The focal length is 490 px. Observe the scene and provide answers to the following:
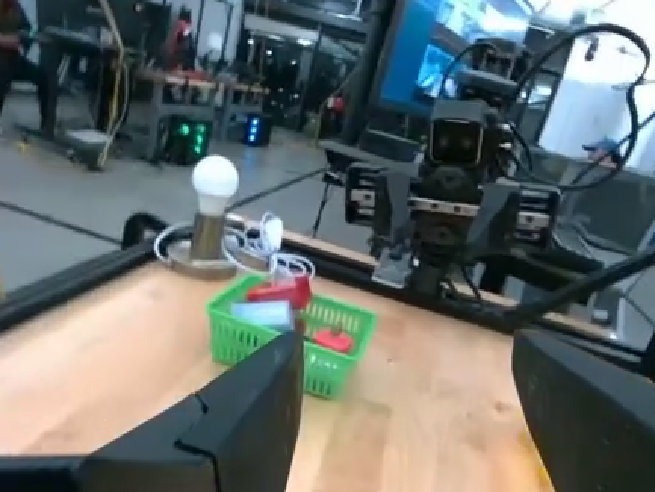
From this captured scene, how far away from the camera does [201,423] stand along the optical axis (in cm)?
6.6

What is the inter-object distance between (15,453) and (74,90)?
185.50 inches

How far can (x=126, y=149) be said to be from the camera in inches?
176.94

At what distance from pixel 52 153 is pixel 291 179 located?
6.620 ft

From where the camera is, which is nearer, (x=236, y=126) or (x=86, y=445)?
(x=86, y=445)

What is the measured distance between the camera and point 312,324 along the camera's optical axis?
0.542 m

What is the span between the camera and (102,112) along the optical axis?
4318 mm

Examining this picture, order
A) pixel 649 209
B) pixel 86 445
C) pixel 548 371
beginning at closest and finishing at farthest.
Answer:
pixel 548 371, pixel 86 445, pixel 649 209

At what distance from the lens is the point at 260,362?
0.088 metres

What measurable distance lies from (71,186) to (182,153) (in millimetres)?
1512

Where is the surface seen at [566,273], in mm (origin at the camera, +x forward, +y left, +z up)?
(897, -454, -52)

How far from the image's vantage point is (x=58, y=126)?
415.2cm

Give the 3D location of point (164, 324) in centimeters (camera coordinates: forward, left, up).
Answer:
(52.1, 17.0, -8.3)

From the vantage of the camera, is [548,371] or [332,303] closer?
[548,371]

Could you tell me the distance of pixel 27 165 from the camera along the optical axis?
3624mm

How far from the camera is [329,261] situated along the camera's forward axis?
31.14 inches

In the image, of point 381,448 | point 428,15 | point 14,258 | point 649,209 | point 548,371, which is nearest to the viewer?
point 548,371

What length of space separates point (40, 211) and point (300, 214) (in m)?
1.707

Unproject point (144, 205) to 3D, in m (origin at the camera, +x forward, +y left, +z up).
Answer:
(3.441, 1.244, 0.276)

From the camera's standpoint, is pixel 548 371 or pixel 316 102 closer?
pixel 548 371

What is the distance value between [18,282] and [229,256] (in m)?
1.831

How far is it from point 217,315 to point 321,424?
0.137m

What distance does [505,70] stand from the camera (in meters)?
0.608
